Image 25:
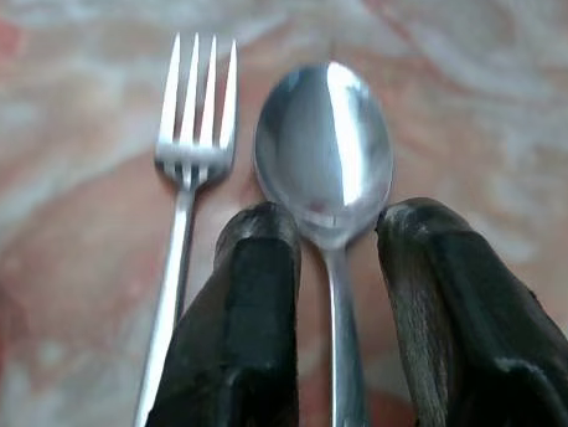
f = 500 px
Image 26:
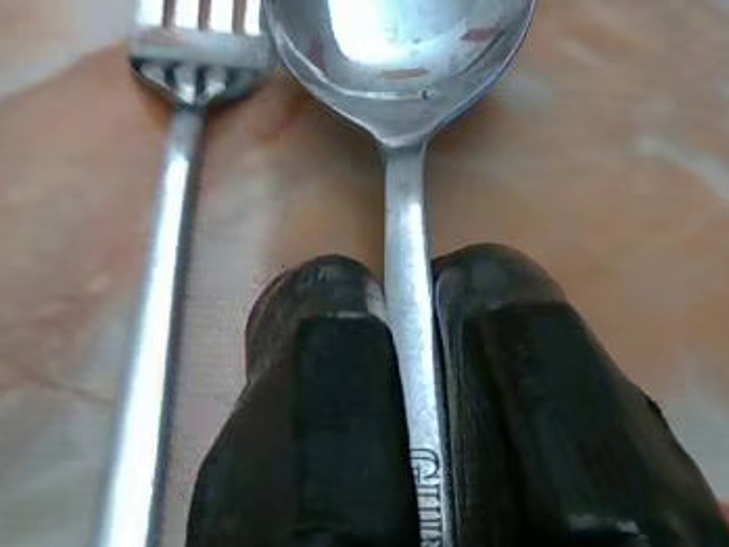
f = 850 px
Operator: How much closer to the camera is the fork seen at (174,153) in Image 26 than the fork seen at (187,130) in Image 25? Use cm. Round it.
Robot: 3 cm
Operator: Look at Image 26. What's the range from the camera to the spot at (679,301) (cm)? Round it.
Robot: 14 cm
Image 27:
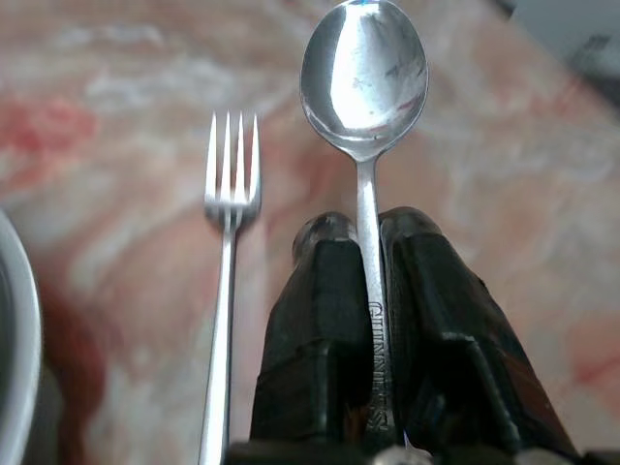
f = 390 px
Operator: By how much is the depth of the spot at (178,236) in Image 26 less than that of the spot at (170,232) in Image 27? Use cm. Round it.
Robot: 4 cm
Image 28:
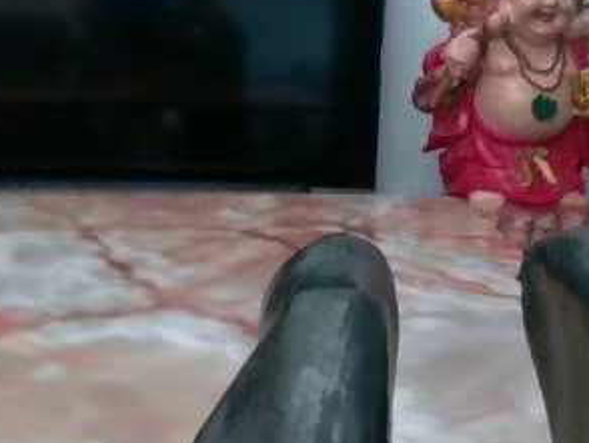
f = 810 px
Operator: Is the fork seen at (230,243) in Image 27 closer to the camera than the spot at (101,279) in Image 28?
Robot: yes
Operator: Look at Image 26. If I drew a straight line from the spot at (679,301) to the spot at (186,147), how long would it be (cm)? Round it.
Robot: 8 cm
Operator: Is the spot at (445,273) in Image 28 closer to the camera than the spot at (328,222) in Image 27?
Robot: no
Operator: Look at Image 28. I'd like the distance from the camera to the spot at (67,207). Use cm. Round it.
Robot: 85 cm
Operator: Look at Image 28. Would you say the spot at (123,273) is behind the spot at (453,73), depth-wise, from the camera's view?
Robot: no
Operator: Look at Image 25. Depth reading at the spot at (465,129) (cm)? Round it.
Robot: 20 cm
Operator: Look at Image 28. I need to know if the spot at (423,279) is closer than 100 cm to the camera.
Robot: yes
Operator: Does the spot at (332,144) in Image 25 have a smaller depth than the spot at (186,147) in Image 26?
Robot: no
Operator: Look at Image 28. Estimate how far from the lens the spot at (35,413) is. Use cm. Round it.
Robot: 42 cm
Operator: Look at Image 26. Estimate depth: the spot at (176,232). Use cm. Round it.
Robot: 12 cm
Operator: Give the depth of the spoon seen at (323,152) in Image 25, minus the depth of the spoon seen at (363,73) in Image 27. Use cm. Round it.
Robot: 3 cm
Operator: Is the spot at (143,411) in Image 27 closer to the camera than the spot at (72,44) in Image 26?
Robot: yes
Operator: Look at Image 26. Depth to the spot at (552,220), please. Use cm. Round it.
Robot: 14 cm
